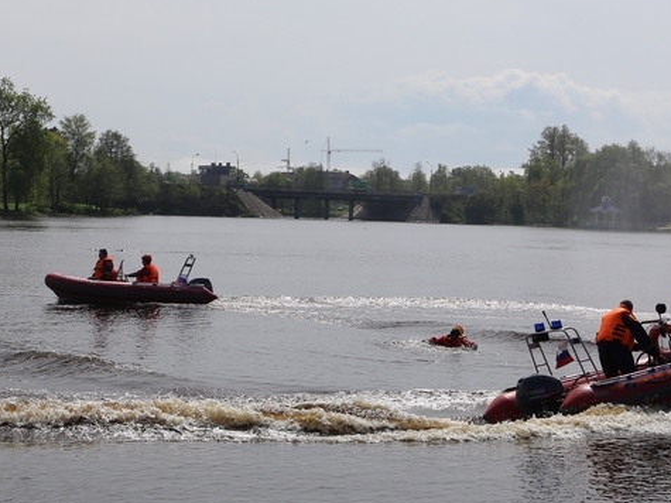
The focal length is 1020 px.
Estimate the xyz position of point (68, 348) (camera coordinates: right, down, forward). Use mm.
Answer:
(-6332, 2294, 24367)

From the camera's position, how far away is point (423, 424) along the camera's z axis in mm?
16820

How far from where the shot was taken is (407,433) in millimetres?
16277

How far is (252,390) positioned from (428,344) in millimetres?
8225

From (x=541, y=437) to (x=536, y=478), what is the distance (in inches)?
88.4

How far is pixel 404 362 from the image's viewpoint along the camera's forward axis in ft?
78.5

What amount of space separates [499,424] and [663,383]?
3099 mm

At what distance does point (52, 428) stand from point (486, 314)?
21480 millimetres

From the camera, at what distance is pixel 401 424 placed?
16746 millimetres

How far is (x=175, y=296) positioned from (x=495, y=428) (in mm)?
19143

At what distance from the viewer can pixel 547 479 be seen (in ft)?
46.0

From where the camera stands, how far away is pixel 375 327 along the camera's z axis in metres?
30.5

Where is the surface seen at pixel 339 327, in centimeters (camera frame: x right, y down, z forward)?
(13, 223, 3025)

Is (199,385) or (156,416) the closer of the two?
(156,416)

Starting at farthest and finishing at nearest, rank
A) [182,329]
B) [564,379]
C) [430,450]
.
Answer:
[182,329] → [564,379] → [430,450]

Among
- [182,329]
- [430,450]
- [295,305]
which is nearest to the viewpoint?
[430,450]

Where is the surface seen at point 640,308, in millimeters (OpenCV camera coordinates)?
(11613, 2178, 38773)

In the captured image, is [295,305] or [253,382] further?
[295,305]

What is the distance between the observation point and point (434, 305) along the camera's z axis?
37468 mm

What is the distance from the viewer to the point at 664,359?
1831cm

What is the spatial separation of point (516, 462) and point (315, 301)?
22720 millimetres

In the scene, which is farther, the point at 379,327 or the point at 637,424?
the point at 379,327

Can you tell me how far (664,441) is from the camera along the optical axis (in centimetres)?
1626
